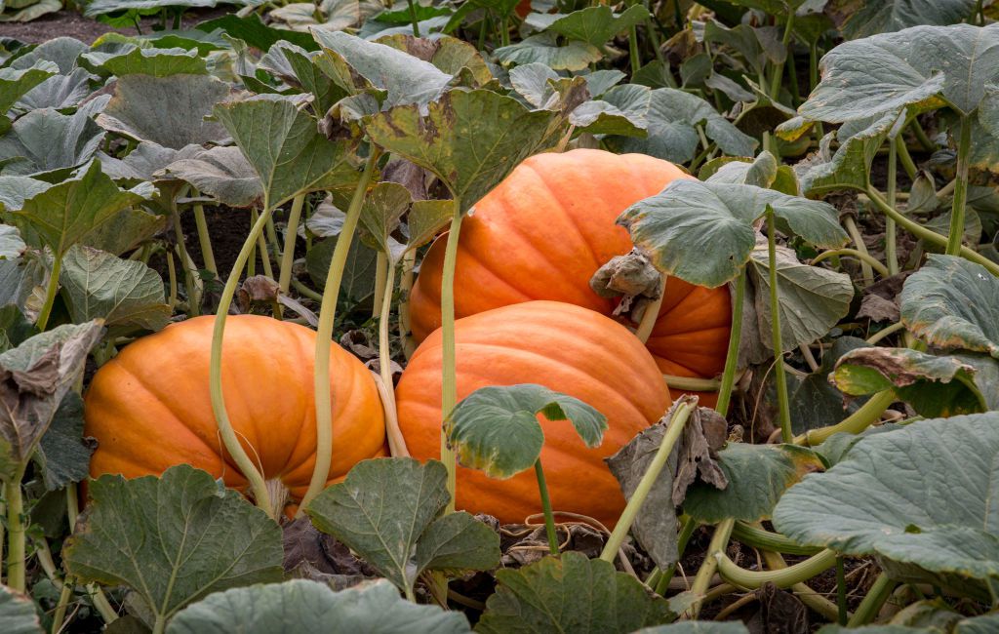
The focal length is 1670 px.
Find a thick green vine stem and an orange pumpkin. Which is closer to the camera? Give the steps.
Thick green vine stem: pixel (328, 340), depth ~ 222.4 cm
Orange pumpkin: pixel (569, 252), depth ~ 255.1 cm
Comparison: 222.4 < 255.1
Closer to the camera: thick green vine stem
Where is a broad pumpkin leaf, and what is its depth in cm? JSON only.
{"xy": [719, 226], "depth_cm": 210.8}
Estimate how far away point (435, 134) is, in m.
2.05
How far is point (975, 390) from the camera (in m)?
2.02
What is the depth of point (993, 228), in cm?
302.6
